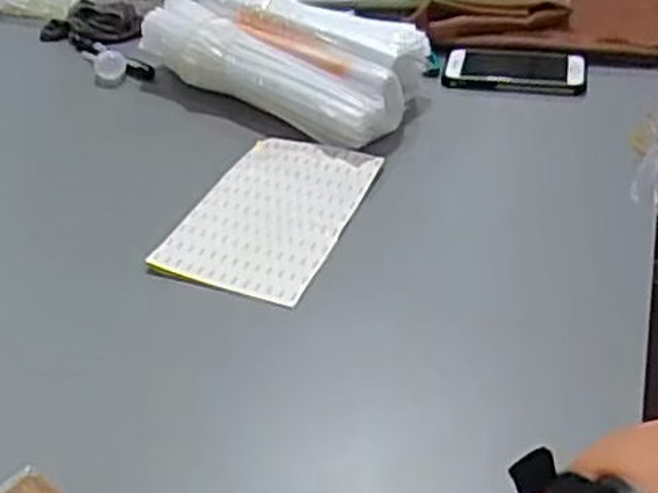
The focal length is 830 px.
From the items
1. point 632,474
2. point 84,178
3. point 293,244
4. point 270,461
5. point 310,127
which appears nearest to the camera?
point 632,474

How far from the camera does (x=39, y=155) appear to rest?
33.91 inches

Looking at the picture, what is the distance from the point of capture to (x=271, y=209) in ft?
2.284

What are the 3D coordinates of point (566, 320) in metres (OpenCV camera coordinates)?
(0.251, 0.078, 0.910)

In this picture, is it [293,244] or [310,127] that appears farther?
[310,127]

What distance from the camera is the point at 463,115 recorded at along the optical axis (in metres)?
0.823

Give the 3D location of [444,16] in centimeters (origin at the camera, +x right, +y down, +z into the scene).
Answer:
(12.7, -25.2, 91.9)

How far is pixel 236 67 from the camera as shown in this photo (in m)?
0.805

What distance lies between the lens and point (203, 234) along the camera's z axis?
673 millimetres

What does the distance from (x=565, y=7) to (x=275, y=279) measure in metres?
0.508

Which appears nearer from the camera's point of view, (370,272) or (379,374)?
(370,272)

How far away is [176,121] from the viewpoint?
2.707ft

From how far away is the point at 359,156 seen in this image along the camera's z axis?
754 millimetres

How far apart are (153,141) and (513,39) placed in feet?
1.287

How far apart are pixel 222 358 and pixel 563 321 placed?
36.7 centimetres

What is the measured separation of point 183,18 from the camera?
0.829 m

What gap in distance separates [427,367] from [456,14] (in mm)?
388

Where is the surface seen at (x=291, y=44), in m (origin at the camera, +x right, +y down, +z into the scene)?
(-0.036, -0.195, 0.796)

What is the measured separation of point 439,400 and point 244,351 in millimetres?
220

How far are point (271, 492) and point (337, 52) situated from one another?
515 millimetres

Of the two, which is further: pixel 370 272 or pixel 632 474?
pixel 370 272

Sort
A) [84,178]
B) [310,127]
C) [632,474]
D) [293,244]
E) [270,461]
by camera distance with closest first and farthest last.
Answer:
[632,474] < [293,244] < [310,127] < [84,178] < [270,461]

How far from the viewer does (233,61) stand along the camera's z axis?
80.7cm
